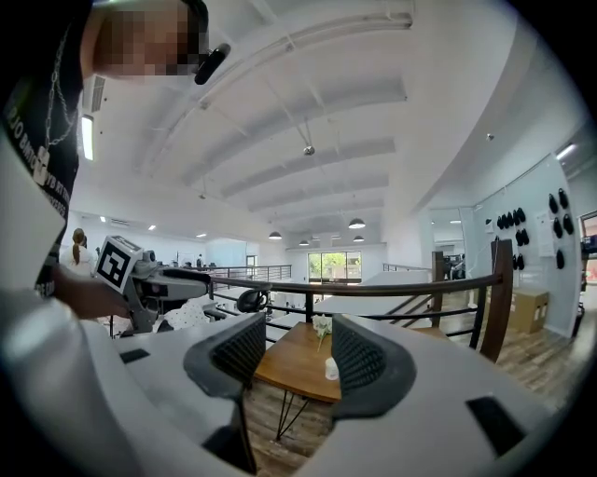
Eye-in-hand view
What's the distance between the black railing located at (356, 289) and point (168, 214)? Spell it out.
Five hundred sixty-two centimetres.
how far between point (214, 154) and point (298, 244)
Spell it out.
Four hundred sixty-four centimetres.
